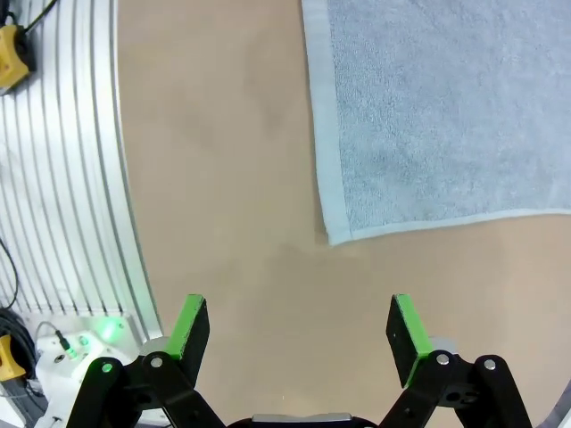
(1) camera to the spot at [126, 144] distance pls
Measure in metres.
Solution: 0.220 m
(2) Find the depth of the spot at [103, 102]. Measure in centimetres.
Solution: 33.8 cm
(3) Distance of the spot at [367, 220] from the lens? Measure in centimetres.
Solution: 24.4 cm
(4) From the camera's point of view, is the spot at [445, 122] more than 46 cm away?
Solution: nope
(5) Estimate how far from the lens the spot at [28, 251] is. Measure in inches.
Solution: 15.5 in
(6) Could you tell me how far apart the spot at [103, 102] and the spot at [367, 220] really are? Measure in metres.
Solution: 0.338 m
